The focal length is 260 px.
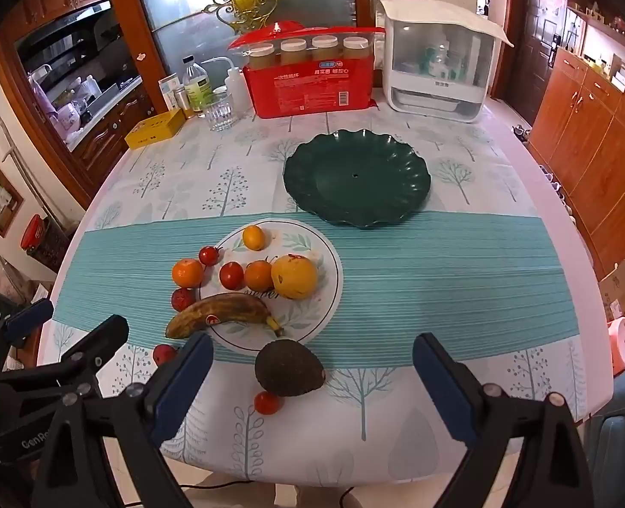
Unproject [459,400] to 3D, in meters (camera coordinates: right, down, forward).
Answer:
(0.051, 0.050, 0.069)

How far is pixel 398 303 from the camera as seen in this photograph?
0.31 metres

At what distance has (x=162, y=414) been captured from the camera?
6.5cm

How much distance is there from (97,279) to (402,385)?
53.9cm

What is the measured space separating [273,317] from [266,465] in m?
0.18

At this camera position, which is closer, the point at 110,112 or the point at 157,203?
the point at 157,203

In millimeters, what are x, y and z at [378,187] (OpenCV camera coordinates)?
(107, -108, 406)

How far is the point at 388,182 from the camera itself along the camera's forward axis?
0.41 metres

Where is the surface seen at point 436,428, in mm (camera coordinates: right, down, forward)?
(139, 194, 221)

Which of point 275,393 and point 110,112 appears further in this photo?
point 110,112

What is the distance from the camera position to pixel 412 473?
0.641 ft

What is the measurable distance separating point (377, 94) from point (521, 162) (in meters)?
0.42

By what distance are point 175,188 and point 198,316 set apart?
0.31 m

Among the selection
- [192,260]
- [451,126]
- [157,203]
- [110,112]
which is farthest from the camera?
[110,112]

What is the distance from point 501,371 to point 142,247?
58.9cm

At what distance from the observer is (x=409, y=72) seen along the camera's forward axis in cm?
44.8

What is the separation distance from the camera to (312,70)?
0.46 metres

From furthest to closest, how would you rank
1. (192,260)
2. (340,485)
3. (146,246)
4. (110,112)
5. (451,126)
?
(110,112) → (451,126) → (146,246) → (192,260) → (340,485)

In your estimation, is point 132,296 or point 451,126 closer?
point 132,296

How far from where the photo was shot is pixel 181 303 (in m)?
0.31

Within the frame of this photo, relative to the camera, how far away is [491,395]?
6.4 cm

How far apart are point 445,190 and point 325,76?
13.89 inches

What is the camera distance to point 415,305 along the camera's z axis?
0.999ft
